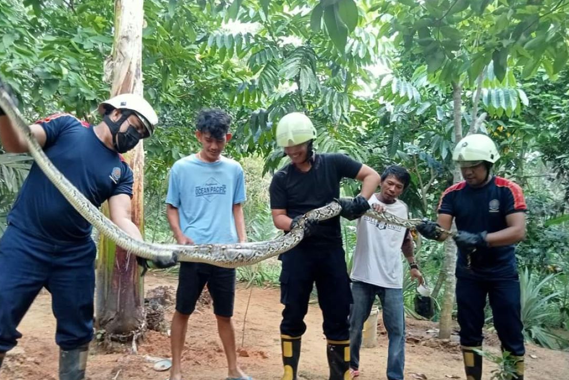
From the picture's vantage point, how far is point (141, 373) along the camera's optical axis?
12.7 ft

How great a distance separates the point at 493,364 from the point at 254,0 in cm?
523

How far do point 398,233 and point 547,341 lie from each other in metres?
4.09

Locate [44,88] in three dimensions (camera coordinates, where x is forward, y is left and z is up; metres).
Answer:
(3.66, 1.97, 0.83)

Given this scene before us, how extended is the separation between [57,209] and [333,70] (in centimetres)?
408

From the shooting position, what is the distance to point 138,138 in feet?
9.36

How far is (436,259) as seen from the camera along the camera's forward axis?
7.98 metres

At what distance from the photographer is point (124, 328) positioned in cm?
437

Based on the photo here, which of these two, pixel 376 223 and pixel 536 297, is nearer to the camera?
pixel 376 223

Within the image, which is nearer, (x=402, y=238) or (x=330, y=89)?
(x=402, y=238)

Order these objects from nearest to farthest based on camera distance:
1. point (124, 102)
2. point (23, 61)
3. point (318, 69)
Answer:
1. point (124, 102)
2. point (23, 61)
3. point (318, 69)

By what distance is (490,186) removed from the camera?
3.61 metres

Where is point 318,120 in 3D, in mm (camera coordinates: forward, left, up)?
(5962, -444, 910)

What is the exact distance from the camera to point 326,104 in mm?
5419

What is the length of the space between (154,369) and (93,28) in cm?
371

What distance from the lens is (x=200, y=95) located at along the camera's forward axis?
271 inches

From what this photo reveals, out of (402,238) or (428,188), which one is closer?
(402,238)

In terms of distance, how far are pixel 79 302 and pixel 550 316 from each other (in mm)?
6926

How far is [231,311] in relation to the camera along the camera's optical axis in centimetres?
362

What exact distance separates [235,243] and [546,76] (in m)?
6.41

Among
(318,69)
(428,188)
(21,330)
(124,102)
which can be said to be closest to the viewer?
(124,102)

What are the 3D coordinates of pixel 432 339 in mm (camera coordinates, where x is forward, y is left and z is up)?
(5703, -1837, -1855)

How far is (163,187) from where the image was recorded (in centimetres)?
1063
